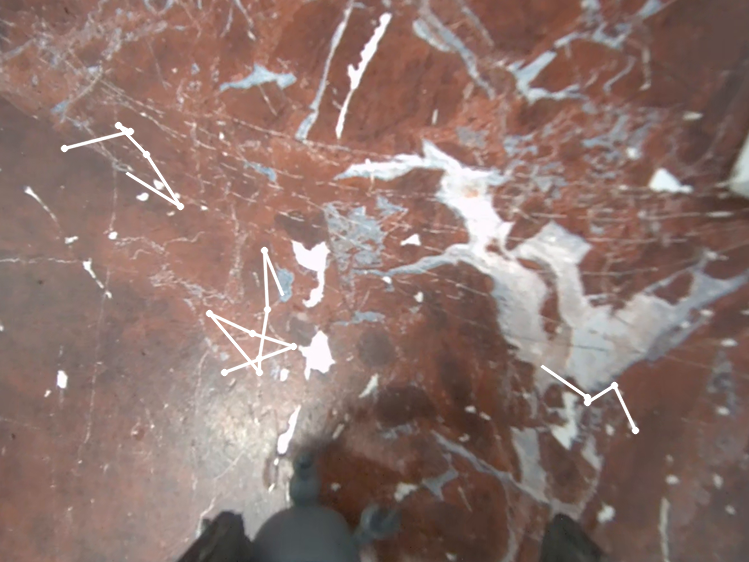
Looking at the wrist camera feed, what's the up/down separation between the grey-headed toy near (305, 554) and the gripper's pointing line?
Go 0.2in down.
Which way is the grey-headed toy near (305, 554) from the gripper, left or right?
Left, judging by the image.
